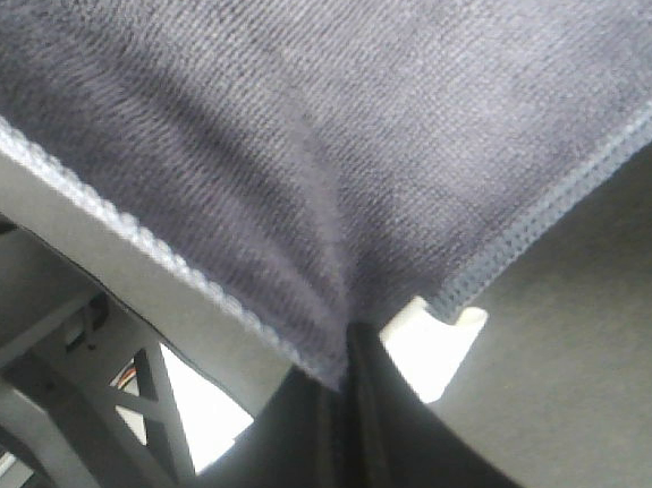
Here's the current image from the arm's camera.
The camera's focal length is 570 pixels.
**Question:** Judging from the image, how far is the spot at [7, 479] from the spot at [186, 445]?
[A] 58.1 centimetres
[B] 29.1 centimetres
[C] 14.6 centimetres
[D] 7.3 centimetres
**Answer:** C

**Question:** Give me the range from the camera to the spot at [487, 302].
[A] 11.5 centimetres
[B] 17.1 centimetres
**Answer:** B

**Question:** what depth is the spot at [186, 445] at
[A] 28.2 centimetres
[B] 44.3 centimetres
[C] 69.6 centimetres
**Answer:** B

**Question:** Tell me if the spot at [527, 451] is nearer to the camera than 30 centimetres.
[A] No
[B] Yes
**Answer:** B

